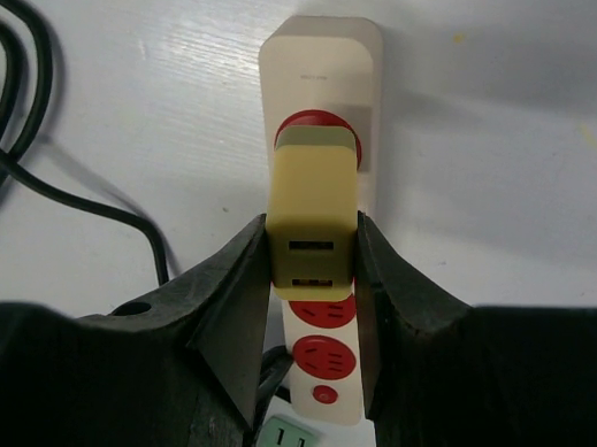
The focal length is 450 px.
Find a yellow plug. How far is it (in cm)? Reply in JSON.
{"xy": [313, 199], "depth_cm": 13.3}
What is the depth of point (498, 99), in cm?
19.3
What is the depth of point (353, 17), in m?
0.188
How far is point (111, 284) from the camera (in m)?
0.311
